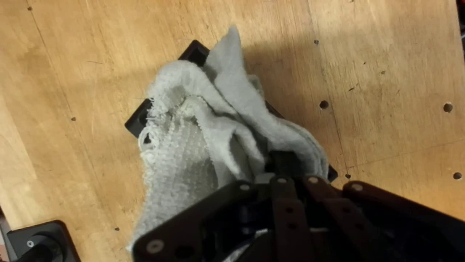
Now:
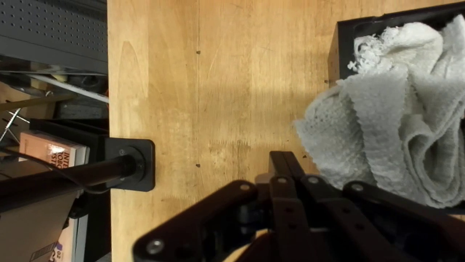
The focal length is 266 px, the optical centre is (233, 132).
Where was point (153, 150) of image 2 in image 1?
[64, 229]
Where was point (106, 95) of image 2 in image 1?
hidden
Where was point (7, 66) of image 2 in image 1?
out of view
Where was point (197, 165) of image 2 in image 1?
[116, 229]
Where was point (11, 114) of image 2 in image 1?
out of view
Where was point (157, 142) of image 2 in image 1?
[66, 220]
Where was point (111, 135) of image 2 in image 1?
[13, 228]
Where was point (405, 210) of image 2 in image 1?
on the gripper
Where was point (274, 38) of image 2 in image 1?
[145, 87]
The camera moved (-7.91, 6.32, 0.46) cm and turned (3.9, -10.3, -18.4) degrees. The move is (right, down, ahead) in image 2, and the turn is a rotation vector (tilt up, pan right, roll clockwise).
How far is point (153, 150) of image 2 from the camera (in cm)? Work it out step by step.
In image 1: (64, 229)
Lens distortion: small
Without the rotation = (64, 229) rotated by (-3.9, 10.3, 18.4) degrees = (100, 192)
Parallax in x = 100 - 153 = -53 px
Pixels from centre = 100 - 233 = -133 px
Depth = (focal length * move right - pixels from centre * move ahead) / parallax = (266 * (-7.91) - (-133) * 0.46) / (-53) = (-2104.06 - (-61.18)) / (-53) = -2042.88 / (-53) = 38.5 cm
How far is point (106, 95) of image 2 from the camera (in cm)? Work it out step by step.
In image 1: hidden, so can't triangulate
Depth by eye: about 145.8 cm
